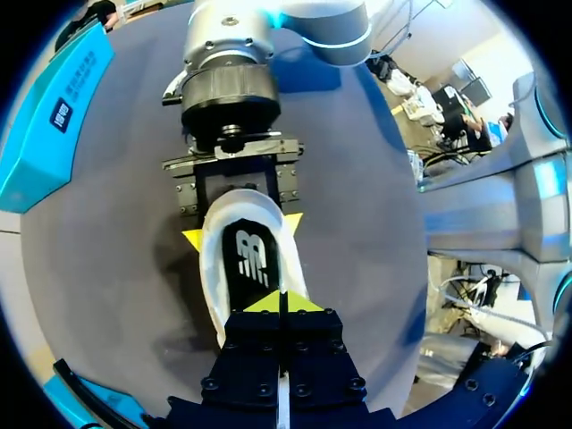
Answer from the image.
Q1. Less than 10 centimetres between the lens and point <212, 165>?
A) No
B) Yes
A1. A

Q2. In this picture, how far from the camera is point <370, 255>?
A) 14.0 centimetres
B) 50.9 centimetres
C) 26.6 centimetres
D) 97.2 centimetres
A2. C

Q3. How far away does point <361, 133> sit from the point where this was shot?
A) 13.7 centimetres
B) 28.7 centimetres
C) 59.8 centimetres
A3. B

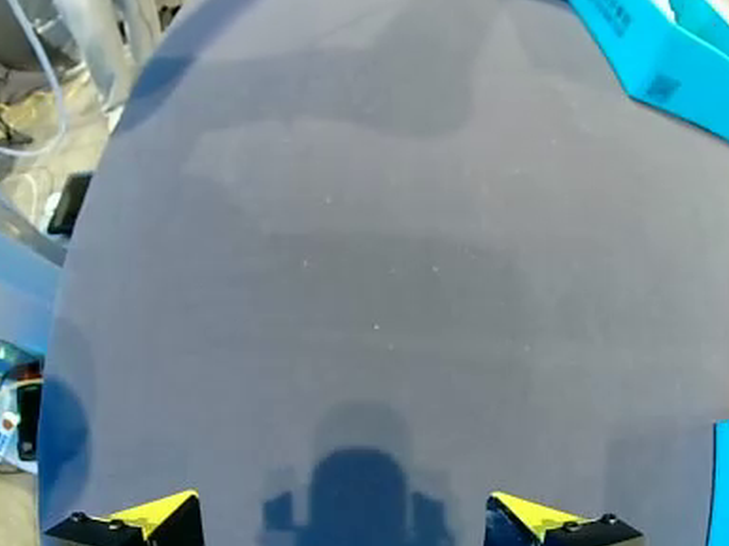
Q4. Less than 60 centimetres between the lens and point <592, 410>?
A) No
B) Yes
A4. B

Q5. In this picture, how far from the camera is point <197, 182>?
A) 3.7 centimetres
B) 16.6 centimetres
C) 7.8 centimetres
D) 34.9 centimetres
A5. D

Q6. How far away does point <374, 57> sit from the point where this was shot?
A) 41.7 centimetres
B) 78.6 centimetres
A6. A

